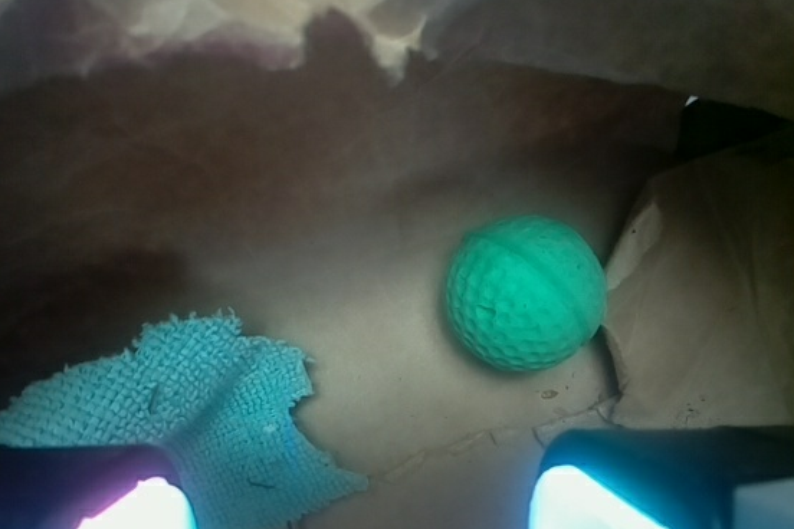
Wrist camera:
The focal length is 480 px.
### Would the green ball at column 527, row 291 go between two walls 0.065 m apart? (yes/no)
yes

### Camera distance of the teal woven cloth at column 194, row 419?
0.118 m

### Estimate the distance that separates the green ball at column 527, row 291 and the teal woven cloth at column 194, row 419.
0.086 m

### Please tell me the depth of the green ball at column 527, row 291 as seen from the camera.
0.108 m

